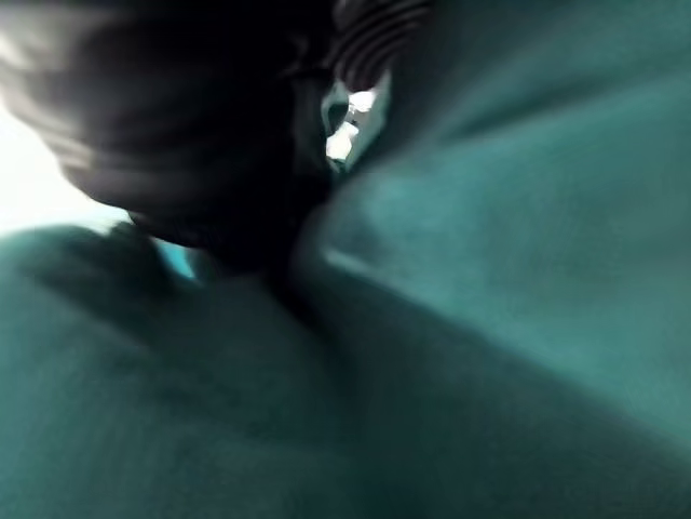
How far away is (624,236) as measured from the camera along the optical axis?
4.9cm

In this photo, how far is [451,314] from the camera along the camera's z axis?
2.94 inches

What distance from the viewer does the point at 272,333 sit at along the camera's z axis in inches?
2.56

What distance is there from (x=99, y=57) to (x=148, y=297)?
41 millimetres

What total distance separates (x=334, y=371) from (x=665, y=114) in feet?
0.214

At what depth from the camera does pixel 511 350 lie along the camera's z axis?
61 mm

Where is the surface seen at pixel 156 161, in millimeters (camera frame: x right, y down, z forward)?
(-37, -24, 72)

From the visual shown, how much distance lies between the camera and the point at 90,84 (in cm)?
6.1

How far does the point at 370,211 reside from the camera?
2.95 inches

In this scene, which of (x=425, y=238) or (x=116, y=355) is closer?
(x=116, y=355)

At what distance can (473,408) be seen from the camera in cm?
6.0

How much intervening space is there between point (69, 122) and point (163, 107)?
20 mm

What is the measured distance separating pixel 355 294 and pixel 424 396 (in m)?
0.027

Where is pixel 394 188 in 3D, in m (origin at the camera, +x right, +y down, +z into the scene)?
(0.014, -0.019, 0.074)

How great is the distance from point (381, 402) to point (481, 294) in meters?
0.027

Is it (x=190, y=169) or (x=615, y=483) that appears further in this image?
(x=190, y=169)

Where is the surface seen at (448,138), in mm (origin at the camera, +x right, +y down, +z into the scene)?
(23, -26, 65)

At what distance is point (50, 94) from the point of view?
61 millimetres

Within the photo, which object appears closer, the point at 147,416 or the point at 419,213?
the point at 147,416

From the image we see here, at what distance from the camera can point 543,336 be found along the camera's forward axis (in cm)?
5.5

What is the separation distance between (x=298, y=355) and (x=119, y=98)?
0.184 feet
